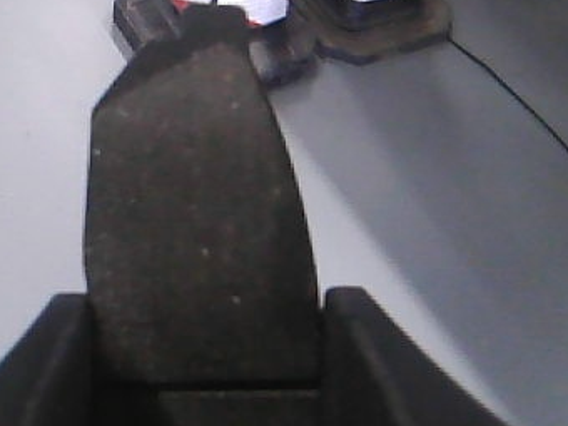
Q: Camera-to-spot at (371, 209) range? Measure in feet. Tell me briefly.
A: Depth: 4.9 feet.
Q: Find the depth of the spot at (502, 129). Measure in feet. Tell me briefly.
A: Maybe 5.6 feet.
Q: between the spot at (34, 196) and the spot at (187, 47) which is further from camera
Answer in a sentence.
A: The spot at (34, 196) is the farther one.
